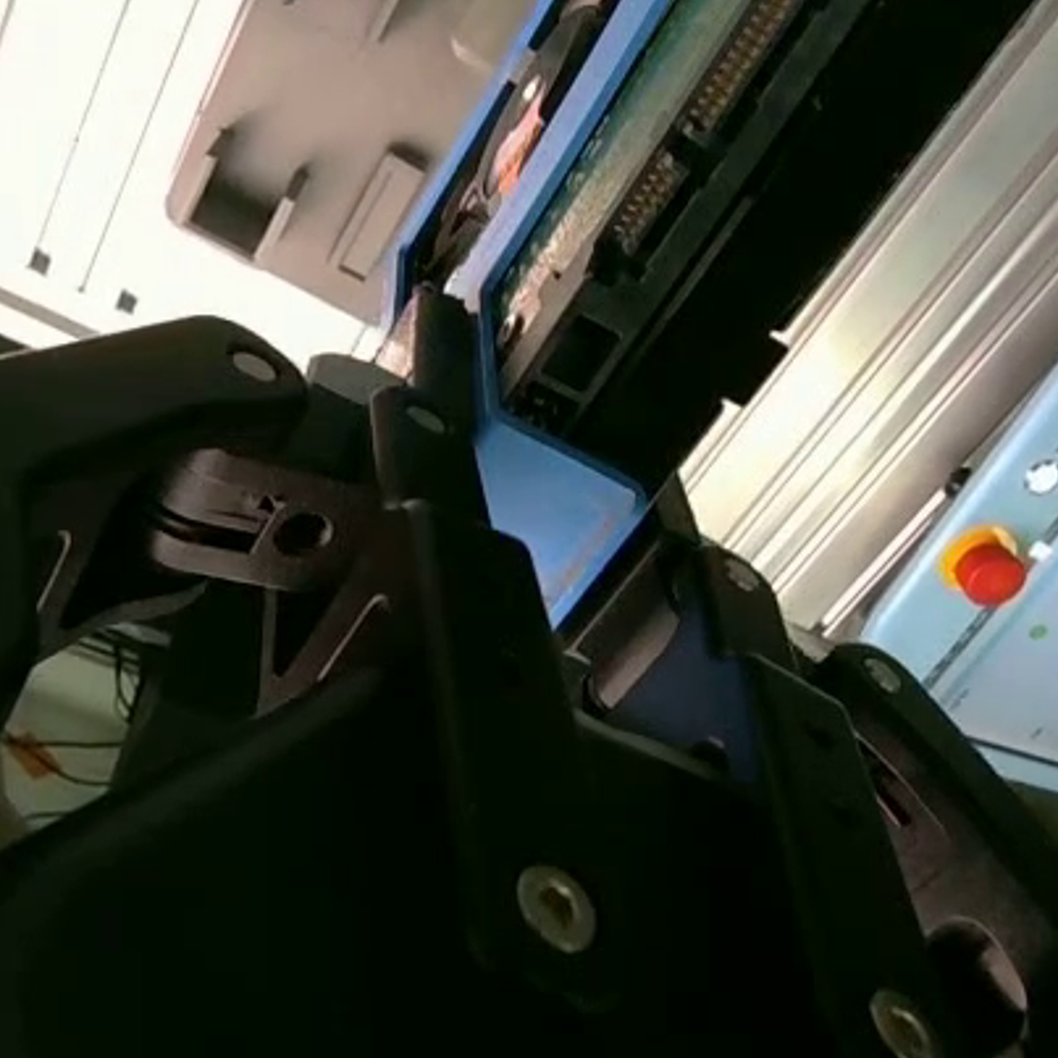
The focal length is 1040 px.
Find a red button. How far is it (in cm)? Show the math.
Pixel: (991, 573)
Edge pixels: (967, 552), (1011, 597)
Apparent size = √((1011 - 967)² + (597 - 552)²) = 63 px
Physical size ≈ 2.9 cm
Depth = focal length · physical size / apparent size = 1040 · 2.9 / 63 = 47.9 cm
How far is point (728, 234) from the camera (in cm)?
12.4
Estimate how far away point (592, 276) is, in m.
0.129
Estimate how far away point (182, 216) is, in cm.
39.8
